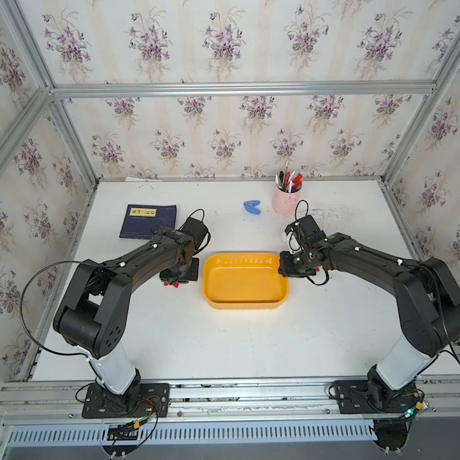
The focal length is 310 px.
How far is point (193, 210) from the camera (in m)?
1.13
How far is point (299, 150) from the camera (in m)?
1.19
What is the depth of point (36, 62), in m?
0.87
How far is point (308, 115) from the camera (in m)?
1.07
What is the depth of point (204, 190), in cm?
122.0
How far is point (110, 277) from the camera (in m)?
0.50
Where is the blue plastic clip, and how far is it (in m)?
(250, 206), 1.126 m
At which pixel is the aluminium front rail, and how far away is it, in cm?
(459, 413), 74.2 cm
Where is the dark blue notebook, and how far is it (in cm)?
(140, 221), 107.9 cm
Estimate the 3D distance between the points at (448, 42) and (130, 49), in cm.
91.1
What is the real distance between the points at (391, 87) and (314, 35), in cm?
30.6
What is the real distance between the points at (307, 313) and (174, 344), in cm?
41.8
